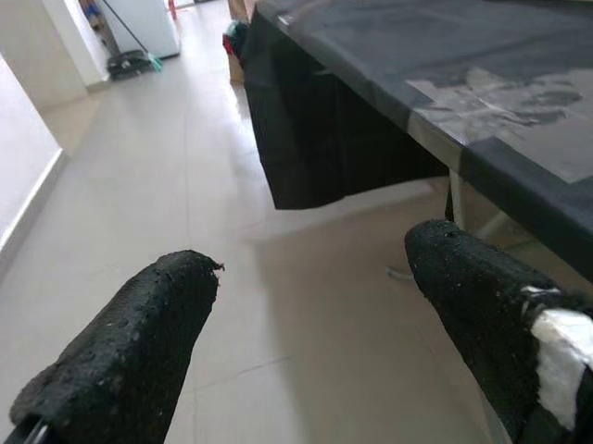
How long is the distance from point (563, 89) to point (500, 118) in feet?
0.17

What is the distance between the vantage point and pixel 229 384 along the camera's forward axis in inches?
35.08

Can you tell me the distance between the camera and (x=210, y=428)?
2.703 feet

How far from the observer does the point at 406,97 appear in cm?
28.2

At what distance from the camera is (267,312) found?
1.04 m

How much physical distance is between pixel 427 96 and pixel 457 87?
0.02 m

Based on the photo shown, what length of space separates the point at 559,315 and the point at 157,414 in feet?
0.23

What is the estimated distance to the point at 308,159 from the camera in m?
0.94

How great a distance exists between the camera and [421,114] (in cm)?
25.9

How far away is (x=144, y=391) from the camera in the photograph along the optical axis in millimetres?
63

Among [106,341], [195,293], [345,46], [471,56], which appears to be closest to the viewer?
[106,341]

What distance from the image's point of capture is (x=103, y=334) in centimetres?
6.2

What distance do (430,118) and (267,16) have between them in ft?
1.65

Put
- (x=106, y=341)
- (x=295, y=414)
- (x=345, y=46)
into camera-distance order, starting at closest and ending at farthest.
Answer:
(x=106, y=341)
(x=345, y=46)
(x=295, y=414)

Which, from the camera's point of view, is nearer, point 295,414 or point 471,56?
point 471,56

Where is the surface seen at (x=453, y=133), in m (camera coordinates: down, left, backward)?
(-0.054, -0.092, -0.233)

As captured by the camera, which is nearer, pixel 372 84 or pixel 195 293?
pixel 195 293

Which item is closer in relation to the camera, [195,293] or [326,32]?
[195,293]

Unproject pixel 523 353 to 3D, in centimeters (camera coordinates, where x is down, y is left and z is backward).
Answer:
(2.2, -3.6, -6.2)

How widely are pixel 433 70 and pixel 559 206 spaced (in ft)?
0.59

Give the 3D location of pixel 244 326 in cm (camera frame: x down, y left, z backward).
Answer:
(28.2, 15.8, -101.3)

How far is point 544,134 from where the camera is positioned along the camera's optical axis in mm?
206
